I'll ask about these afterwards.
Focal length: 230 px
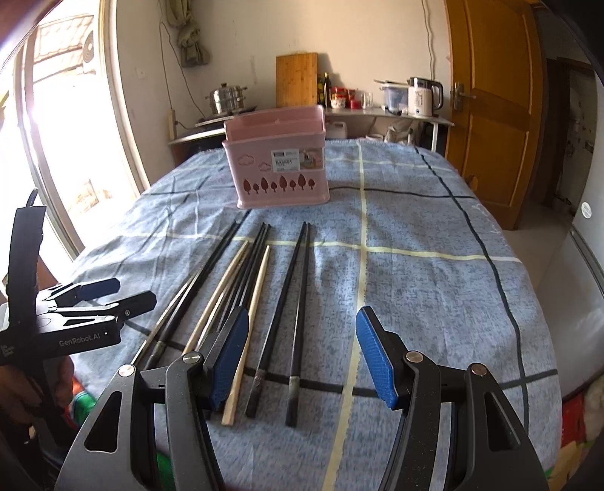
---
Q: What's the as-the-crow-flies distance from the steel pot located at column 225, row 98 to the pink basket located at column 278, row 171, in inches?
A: 54.7 in.
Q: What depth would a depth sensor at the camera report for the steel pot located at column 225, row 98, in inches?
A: 49.3 in.
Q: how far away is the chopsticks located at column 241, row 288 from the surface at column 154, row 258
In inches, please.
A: 6.2 in.
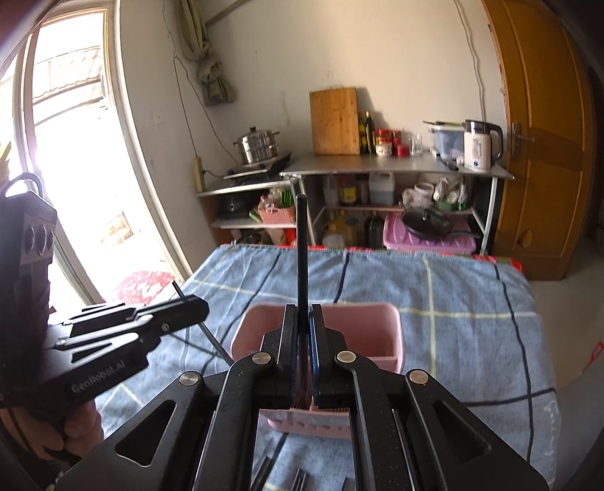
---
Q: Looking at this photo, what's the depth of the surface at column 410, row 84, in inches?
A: 39.5 in.
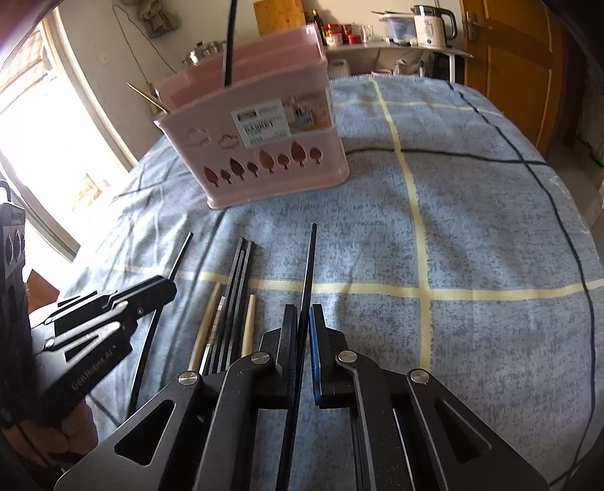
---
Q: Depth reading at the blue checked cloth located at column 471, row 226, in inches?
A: 5.4 in.
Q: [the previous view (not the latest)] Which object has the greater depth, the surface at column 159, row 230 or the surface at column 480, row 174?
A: The surface at column 159, row 230.
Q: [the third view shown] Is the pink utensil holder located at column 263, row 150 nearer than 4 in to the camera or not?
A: No.
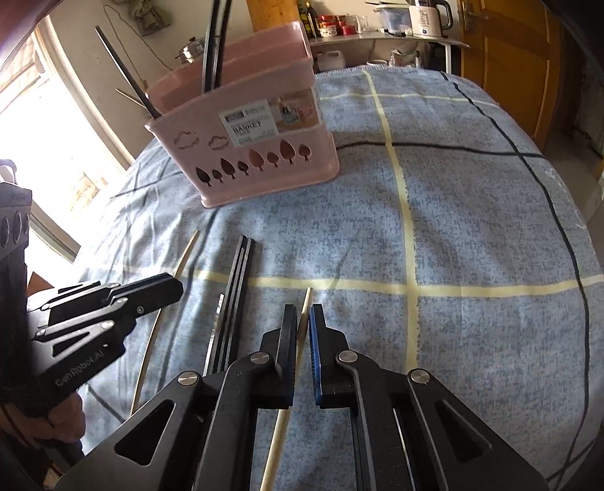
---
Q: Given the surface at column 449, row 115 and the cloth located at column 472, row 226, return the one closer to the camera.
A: The cloth located at column 472, row 226.
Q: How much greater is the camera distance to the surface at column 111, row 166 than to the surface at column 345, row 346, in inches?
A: 39.2 in.
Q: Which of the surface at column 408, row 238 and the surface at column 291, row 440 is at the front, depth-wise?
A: The surface at column 291, row 440.
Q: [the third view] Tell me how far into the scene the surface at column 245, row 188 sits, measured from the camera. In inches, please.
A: 8.2 in.
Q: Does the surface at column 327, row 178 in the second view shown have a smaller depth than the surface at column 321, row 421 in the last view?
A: No.
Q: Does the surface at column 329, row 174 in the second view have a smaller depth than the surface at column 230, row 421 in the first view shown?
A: No.
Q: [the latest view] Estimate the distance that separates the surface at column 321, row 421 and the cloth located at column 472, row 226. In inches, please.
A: 6.4 in.
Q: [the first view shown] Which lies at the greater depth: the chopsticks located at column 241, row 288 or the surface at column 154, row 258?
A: The surface at column 154, row 258.
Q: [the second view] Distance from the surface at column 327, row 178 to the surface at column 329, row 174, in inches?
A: 1.0 in.
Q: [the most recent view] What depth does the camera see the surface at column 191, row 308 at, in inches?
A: 6.5 in.
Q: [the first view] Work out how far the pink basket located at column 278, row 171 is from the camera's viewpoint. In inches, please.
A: 12.7 in.
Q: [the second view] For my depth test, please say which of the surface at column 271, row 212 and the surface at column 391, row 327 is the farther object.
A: The surface at column 271, row 212.
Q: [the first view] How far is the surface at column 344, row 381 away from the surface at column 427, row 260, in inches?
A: 6.3 in.
